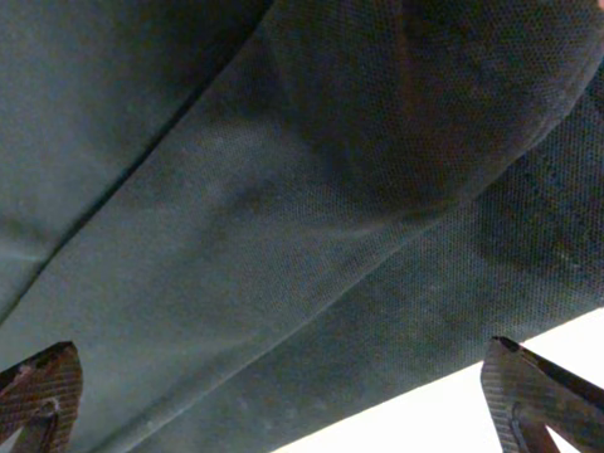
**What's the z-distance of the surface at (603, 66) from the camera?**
roughly 10.6 centimetres

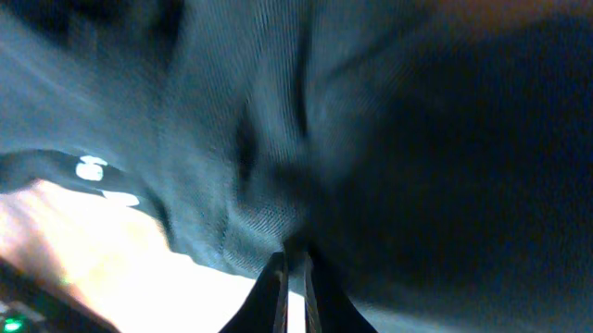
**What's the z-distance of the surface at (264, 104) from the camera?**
roughly 9.7 centimetres

